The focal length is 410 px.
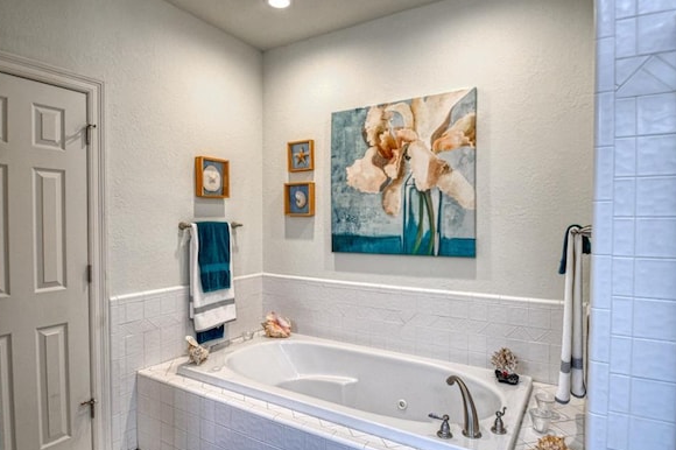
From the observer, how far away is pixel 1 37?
1823mm

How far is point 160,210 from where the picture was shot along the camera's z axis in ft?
8.25

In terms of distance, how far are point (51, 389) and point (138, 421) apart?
1.77 ft

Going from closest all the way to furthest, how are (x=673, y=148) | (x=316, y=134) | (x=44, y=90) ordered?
1. (x=673, y=148)
2. (x=44, y=90)
3. (x=316, y=134)

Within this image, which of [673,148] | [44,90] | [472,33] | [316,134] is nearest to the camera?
[673,148]

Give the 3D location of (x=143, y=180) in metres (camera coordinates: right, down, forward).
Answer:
(-1.15, -0.26, 2.43)

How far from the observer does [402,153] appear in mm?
2650

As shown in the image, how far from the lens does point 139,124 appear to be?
2398mm

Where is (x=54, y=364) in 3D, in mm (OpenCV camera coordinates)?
(-1403, 688, 2041)

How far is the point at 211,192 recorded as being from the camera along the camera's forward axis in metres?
2.80

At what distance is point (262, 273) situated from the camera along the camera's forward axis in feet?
10.7

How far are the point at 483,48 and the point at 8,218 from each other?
8.57 feet

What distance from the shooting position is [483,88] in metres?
2.42

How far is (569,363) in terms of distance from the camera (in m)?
1.77

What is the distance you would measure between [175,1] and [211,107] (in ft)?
2.17

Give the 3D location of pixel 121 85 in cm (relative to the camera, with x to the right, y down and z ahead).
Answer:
(-122, -79, 232)

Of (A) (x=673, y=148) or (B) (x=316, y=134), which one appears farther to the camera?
(B) (x=316, y=134)

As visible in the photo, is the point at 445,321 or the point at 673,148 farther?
the point at 445,321

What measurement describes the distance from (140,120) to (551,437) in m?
2.56

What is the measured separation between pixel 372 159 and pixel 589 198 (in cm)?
128

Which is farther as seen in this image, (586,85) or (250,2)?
(250,2)

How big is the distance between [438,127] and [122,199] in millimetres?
1902

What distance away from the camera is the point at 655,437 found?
1.17 m
